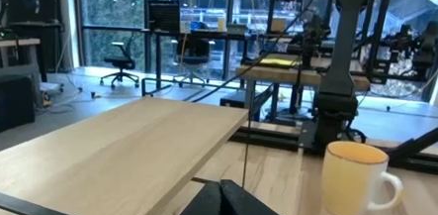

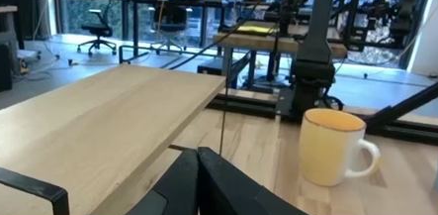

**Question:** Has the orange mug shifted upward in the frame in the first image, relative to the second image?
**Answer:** no

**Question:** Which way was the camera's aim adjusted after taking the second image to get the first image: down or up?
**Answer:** up

